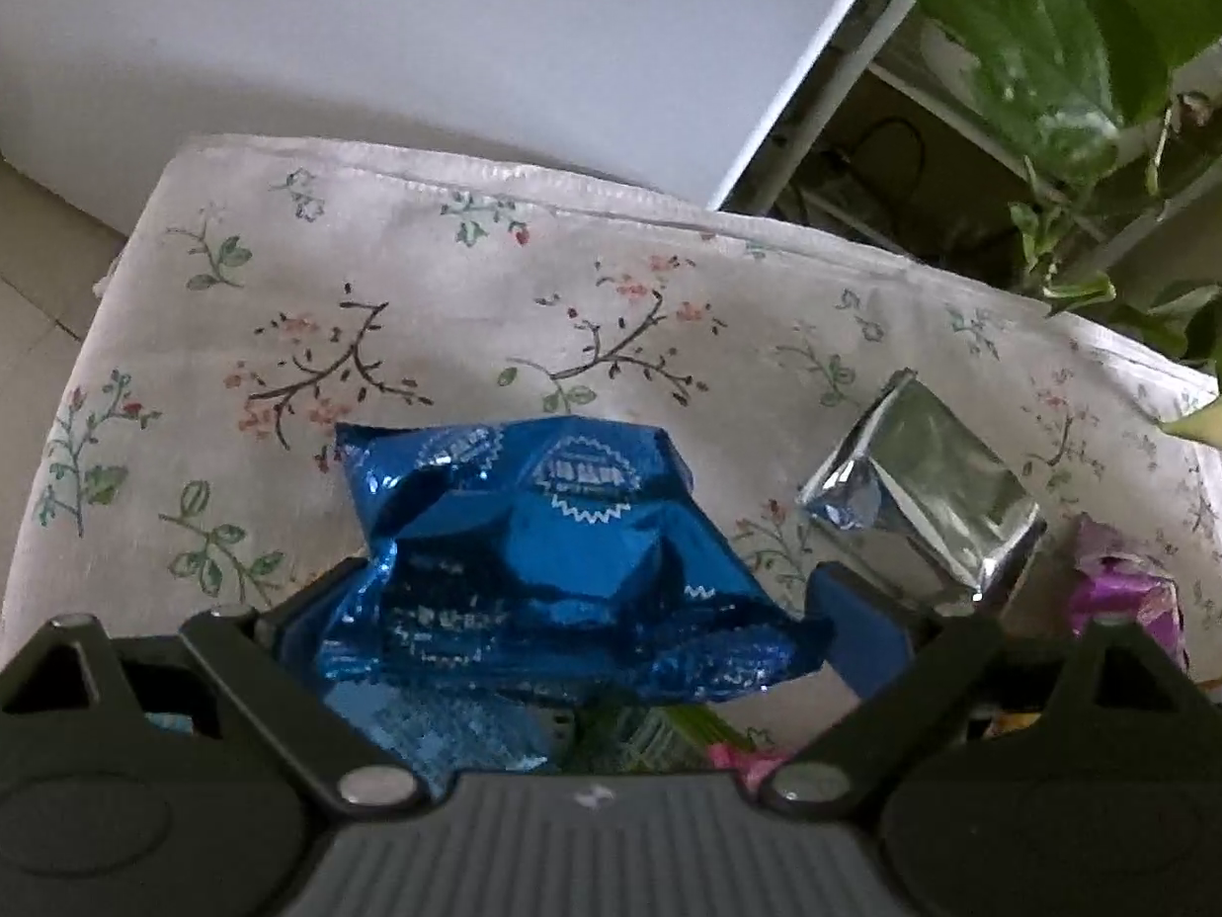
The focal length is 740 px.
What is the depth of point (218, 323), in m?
0.19
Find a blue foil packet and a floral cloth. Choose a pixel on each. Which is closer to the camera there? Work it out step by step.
Blue foil packet: at (544, 558), depth ≈ 12.3 cm
Floral cloth: at (292, 291), depth ≈ 19.9 cm
Comparison: 12.3 < 19.9
Answer: blue foil packet
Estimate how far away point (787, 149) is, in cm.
49.3
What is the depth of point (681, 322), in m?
0.23
